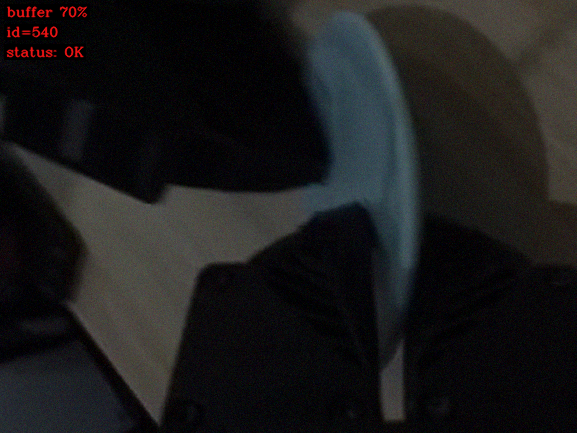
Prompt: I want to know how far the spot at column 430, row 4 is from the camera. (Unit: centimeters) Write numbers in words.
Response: twenty centimetres

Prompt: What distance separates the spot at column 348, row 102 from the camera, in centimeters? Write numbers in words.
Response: twenty-one centimetres

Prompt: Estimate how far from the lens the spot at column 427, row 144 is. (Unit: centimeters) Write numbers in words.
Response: twenty-two centimetres

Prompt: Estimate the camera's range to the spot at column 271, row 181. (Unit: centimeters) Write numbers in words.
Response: twenty-two centimetres

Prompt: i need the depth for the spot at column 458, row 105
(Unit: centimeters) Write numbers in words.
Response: twenty-one centimetres

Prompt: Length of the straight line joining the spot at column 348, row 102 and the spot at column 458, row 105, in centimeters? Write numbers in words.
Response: four centimetres

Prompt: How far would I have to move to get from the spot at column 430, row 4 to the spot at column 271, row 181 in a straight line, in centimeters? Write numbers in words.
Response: eight centimetres

